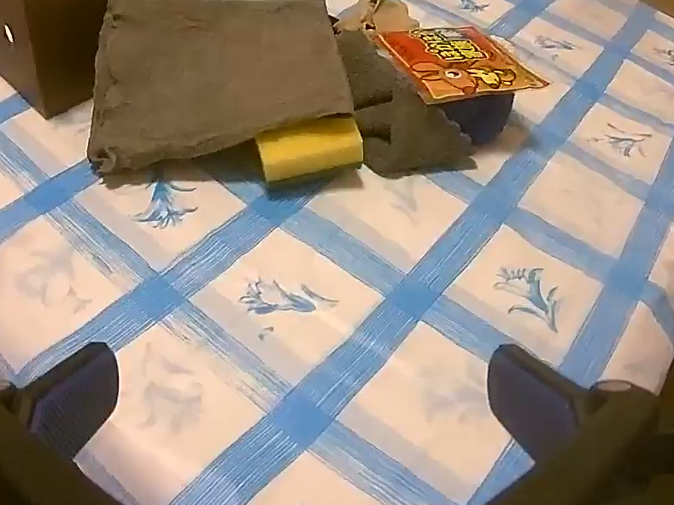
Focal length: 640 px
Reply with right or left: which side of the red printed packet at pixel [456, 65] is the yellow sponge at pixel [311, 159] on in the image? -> left
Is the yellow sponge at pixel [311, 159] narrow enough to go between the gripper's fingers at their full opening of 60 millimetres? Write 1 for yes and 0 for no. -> 1
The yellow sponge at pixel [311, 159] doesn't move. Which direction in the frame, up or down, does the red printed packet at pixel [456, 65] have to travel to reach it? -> down
